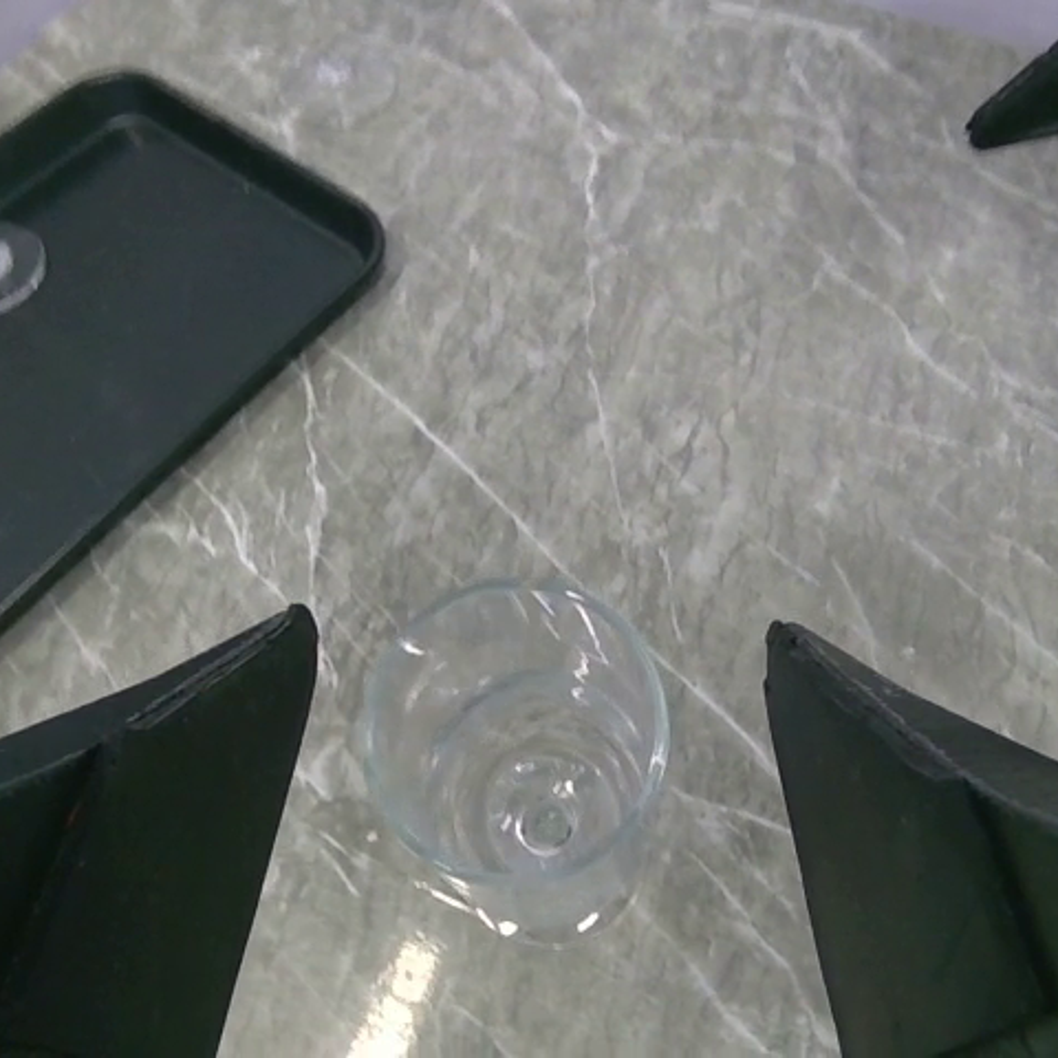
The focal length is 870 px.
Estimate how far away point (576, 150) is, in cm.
51.3
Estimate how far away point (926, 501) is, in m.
0.417
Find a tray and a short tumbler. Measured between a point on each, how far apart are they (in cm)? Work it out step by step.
Tray: pixel (201, 254), depth ≈ 48.1 cm
Short tumbler: pixel (514, 704), depth ≈ 37.7 cm
Difference in the image plane ≈ 29.5 cm
Depth difference = 48.1 − 37.7 = 10.4 cm
Total distance = √(difference in the image plane² + depth difference²) = √(29.5² + 10.4²) = 31.3 cm
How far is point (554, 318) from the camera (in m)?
0.462
